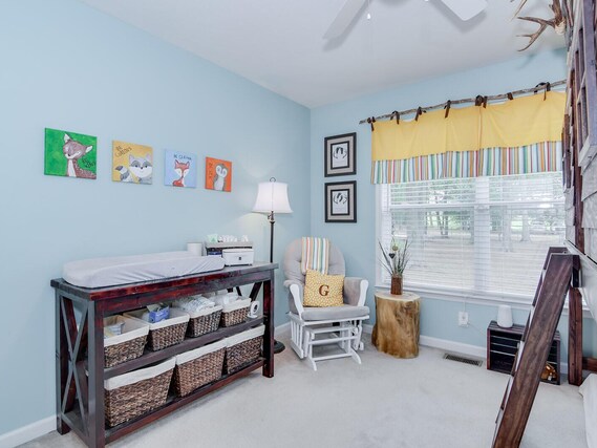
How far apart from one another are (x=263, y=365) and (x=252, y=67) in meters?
2.51

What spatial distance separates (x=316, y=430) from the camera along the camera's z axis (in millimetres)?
2011

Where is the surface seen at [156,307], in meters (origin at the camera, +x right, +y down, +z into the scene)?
(-0.98, 0.58, 2.47)

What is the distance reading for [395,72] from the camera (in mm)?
3170

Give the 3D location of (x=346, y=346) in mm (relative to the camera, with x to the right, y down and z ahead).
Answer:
(434, 1096, 3108)

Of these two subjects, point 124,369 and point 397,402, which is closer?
point 124,369

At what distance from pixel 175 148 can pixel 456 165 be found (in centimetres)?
241

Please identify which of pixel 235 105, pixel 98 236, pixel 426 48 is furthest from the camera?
pixel 235 105

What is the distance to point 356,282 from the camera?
3237mm

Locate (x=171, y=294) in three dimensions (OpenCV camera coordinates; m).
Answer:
(-0.75, 0.41, 2.09)

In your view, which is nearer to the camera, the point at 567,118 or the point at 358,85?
the point at 567,118

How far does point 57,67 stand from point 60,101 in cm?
19

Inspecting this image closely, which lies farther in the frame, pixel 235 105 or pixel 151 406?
pixel 235 105

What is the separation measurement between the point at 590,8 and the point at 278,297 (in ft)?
10.8

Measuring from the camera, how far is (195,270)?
226cm

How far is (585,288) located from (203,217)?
2.55 m

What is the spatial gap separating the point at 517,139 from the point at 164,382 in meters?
3.15

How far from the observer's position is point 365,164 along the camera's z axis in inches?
148

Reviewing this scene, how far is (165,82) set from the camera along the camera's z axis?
8.75 feet

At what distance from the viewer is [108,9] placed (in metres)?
2.29

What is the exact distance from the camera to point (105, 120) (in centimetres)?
233

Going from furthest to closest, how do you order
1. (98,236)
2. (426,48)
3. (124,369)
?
(426,48) → (98,236) → (124,369)

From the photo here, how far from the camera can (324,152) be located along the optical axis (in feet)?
13.3
